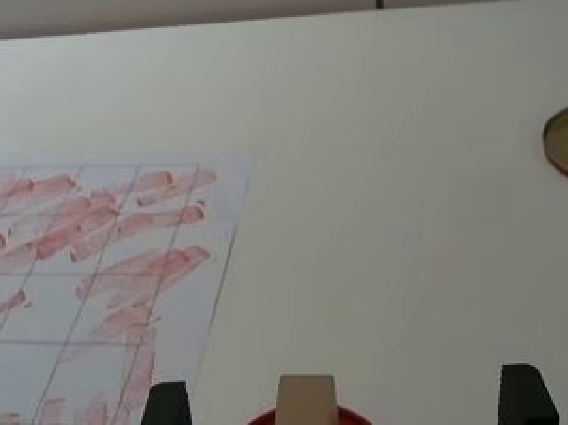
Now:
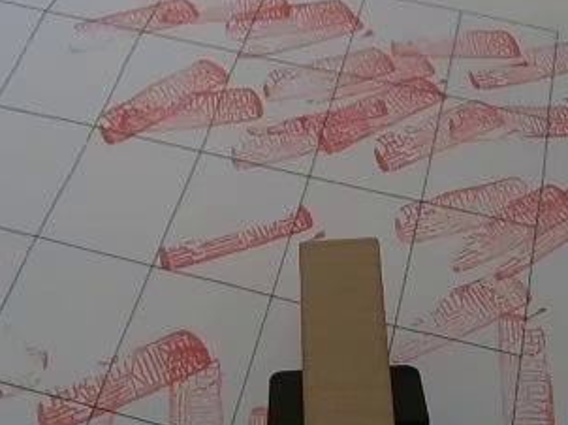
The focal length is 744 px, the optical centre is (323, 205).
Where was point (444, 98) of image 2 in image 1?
[118, 215]
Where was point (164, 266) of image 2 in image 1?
out of view
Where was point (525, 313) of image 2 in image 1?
[147, 322]
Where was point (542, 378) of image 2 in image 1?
[151, 354]
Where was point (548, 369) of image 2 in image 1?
[155, 349]
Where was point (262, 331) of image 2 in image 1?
out of view
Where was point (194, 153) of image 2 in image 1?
out of view
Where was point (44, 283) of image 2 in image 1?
out of view
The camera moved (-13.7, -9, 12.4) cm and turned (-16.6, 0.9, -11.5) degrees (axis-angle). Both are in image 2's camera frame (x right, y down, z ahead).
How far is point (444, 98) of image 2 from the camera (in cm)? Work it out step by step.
Match in image 1: (118, 215)
Lens distortion: small
Without the rotation = (118, 215) rotated by (16.6, -0.9, 11.5) degrees = (120, -51)
Parallax in x = 120 - 444 = -324 px
Pixels from centre = 120 - 323 = -203 px
Depth = (focal length * move right - pixels from centre * move ahead) / parallax = (744 * (-13.7) - (-203) * 12.4) / (-324) = (-10192.8 - (-2517.2)) / (-324) = -7675.6 / (-324) = 23.7 cm
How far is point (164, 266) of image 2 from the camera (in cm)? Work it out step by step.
Match in image 1: out of view, so can't triangulate
Depth by eye ~ 20.2 cm
